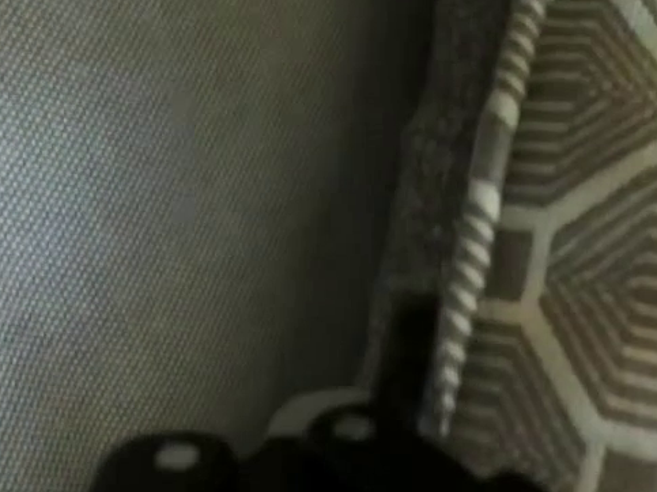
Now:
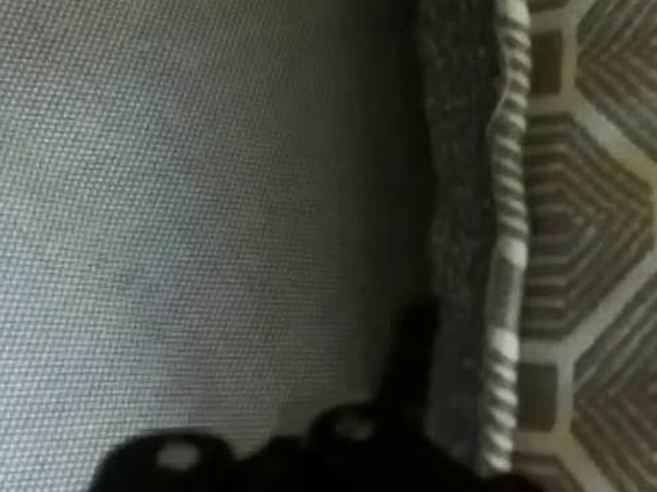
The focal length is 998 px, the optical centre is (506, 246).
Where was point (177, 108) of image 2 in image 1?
[109, 143]
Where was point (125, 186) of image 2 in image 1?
[34, 226]
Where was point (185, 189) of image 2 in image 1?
[102, 236]
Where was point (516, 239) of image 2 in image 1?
moved
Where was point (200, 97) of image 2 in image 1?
[137, 134]
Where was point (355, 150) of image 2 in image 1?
[298, 212]
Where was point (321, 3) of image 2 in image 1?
[288, 47]
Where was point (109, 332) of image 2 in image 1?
out of view
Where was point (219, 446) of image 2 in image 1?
on the gripper
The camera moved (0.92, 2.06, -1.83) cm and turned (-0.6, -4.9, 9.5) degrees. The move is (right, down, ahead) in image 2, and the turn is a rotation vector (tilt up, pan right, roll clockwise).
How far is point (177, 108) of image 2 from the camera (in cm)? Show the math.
Match in image 1: (109, 143)
Lens distortion: small
Corrected for the turn = (109, 143) rotated by (0.6, 4.9, -9.5) degrees = (192, 194)
Shift in y = 194 - 108 = 86 px
Pixels from centre = 194 - 246 = -52 px
Depth = (focal length * move down - pixels from centre * move ahead) / shift = (998 * 2.06 - (-52) * (-1.83)) / 86 = (2055.88 - 95.16) / 86 = 1960.72 / 86 = 22.8 cm
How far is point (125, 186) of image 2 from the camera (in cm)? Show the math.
Match in image 1: (34, 226)
Lens distortion: small
Corrected for the turn = (34, 226) rotated by (0.6, 4.9, -9.5) degrees = (136, 285)
Shift in y = 285 - 186 = 99 px
Pixels from centre = 285 - 246 = 39 px
Depth = (focal length * move down - pixels from centre * move ahead) / shift = (998 * 2.06 - 39 * (-1.83)) / 99 = (2055.88 - (-71.37)) / 99 = 2127.25 / 99 = 21.5 cm
